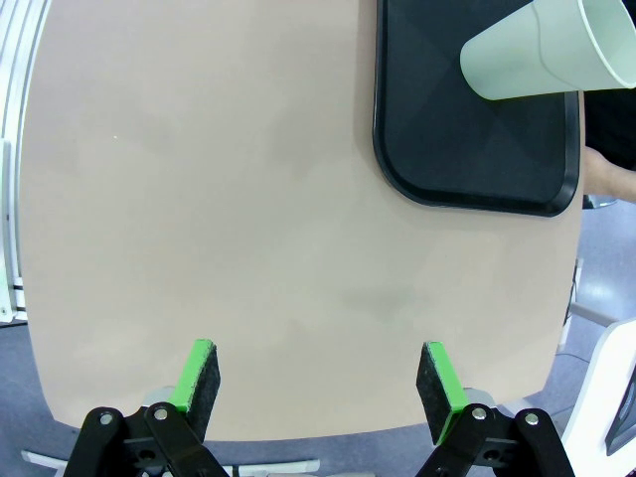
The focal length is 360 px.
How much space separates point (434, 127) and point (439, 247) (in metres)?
0.113

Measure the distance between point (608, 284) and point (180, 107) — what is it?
2.264 m

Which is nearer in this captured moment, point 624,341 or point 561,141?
point 561,141

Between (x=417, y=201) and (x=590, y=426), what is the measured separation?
0.613 m

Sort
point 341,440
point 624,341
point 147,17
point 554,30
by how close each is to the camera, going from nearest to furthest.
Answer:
point 554,30 → point 147,17 → point 624,341 → point 341,440

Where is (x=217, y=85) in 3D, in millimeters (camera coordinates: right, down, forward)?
(-83, -130, 264)

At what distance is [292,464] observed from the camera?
4.258 feet

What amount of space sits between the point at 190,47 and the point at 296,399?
333 millimetres

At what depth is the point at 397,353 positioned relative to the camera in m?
0.340

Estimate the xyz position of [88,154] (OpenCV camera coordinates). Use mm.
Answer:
(-192, -77, 250)

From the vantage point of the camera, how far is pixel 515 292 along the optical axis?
0.361 m

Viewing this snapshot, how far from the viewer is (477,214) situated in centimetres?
33.3

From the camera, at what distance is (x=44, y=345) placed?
263 millimetres

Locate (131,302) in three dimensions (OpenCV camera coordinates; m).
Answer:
(-0.161, 0.048, 0.278)

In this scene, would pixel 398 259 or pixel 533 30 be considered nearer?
pixel 533 30

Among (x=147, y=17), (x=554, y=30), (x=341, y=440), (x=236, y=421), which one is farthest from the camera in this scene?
(x=341, y=440)

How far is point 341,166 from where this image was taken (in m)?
0.297

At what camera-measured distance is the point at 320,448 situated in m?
1.336

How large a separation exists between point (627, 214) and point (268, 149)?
7.522ft

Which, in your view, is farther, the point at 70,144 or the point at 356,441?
the point at 356,441

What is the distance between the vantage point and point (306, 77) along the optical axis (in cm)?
27.8

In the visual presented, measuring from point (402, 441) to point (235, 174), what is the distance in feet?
5.026

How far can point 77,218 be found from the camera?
0.840 ft
